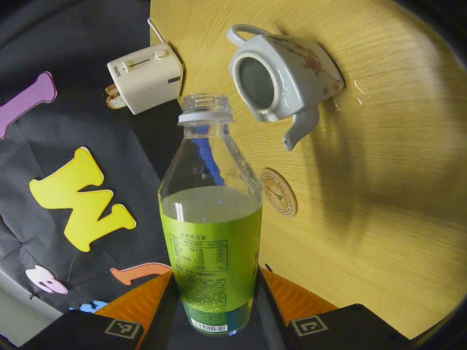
| measured distance the round coaster at 278,191 to the bottle at 209,191 | 10 inches |
| the bottle at 209,191 width, estimated | 2 inches |
| the bottle at 209,191 depth value | 4 inches |
| depth of the round coaster at 278,191 | 13 inches |
